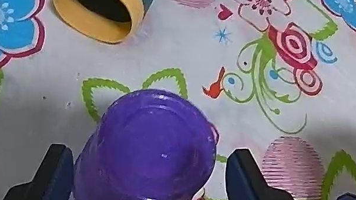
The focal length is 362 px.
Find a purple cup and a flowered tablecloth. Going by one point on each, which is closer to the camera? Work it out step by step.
Purple cup: pixel (149, 165), depth ≈ 14.2 cm
Flowered tablecloth: pixel (2, 121), depth ≈ 21.9 cm
Depths: 14.2 < 21.9
Closer to the camera: purple cup
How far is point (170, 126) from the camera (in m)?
0.153
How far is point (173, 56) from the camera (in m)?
0.277
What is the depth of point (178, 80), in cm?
26.6
